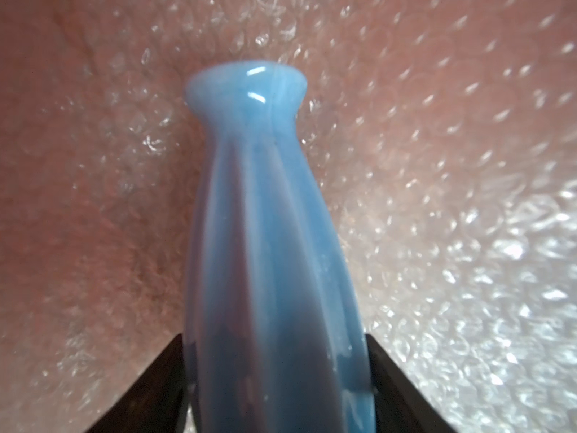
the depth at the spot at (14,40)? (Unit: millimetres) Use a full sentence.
The z-distance from the camera to the spot at (14,40) is 80 millimetres.
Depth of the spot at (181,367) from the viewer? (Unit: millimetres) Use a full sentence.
The spot at (181,367) has a depth from the camera of 71 millimetres.
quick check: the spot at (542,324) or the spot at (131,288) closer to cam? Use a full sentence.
Of the spot at (542,324) and the spot at (131,288), the one in front from the camera's view is the spot at (131,288).
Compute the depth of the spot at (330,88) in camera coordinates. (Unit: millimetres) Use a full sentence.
The distance between the lens and the spot at (330,88) is 103 millimetres.
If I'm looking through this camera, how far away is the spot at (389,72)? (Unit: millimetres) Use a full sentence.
The camera's distance to the spot at (389,72) comes out to 106 millimetres.
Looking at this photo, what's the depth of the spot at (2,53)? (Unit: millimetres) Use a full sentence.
The distance between the lens and the spot at (2,53) is 80 millimetres.
